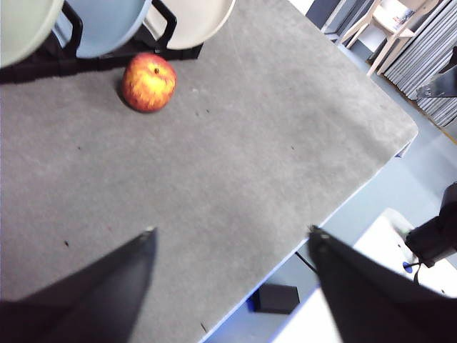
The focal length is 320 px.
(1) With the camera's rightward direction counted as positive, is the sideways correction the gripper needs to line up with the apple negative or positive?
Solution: negative
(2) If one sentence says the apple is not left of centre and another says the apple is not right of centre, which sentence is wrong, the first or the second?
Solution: the first
